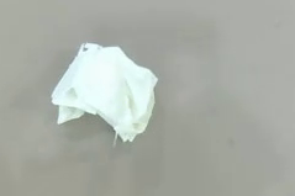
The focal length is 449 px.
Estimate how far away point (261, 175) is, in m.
0.302
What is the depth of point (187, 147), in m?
0.299
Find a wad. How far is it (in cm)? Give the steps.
Location: (106, 90)
Edge pixels: (61, 78), (155, 103)
Apparent size = sqrt((155 - 61)^2 + (103 - 78)^2) = 97 px
Physical size: about 6.0 cm
Distance = focal length * physical size / apparent size = 449 * 6.0 / 97 = 27.8 cm
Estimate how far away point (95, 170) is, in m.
0.300
